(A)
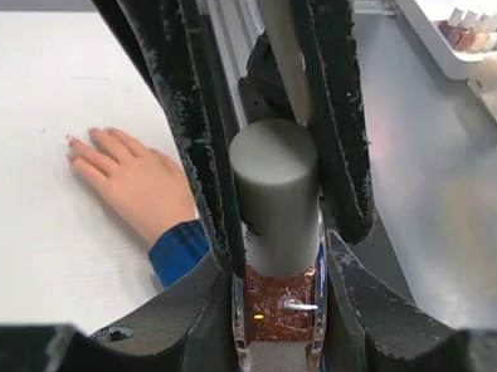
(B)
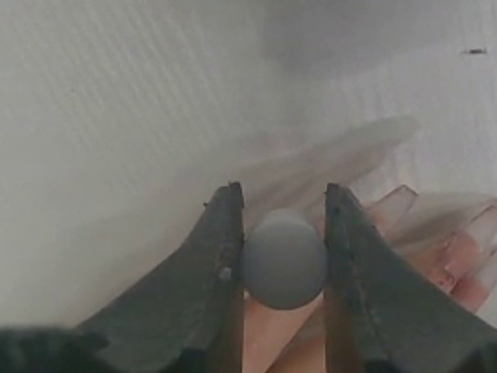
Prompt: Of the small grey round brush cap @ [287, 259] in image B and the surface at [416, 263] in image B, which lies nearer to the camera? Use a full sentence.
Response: Out of the small grey round brush cap @ [287, 259] in image B and the surface at [416, 263] in image B, closest to the camera is the small grey round brush cap @ [287, 259] in image B.

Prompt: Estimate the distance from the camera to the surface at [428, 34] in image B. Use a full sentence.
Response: The distance from the camera to the surface at [428, 34] in image B is 156 mm.

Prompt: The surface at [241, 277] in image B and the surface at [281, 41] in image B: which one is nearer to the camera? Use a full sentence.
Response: Comparing how far the surface at [241, 277] in image B and the surface at [281, 41] in image B are from the camera, the nearer is the surface at [241, 277] in image B.

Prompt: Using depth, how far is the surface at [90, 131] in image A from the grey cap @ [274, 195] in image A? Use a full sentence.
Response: Taking depth into account, the surface at [90, 131] in image A and the grey cap @ [274, 195] in image A are 500 mm apart.

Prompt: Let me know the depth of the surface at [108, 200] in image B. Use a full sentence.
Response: The camera sees the surface at [108, 200] in image B at a depth of 210 mm.

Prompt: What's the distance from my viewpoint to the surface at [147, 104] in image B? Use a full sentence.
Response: The estimated depth of the surface at [147, 104] in image B from the camera is 184 mm.

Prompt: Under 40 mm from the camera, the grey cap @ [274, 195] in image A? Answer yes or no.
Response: no

